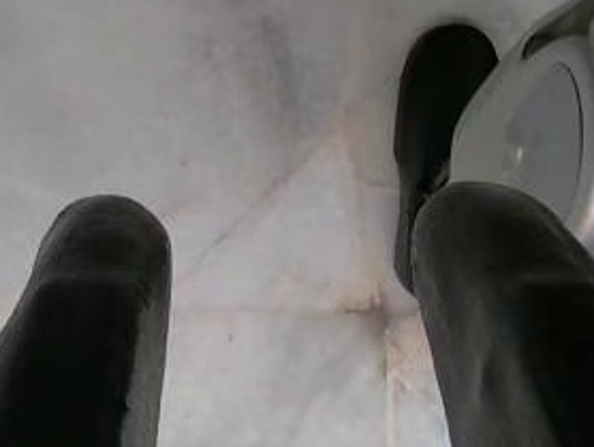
### Check which of the surface at (460, 441) and the surface at (379, 294) is farther from the camera.
the surface at (379, 294)

### Given the surface at (266, 174) and the surface at (50, 285), return the one farther from the camera.
That would be the surface at (266, 174).

### How far does the camera sit from the surface at (199, 225)?
0.629 m from the camera.

### Tell me how far into the scene the surface at (276, 11) sits, measured from the camera.
0.596 m, roughly.

### please estimate depth for the surface at (419, 3)
0.594 m, roughly.

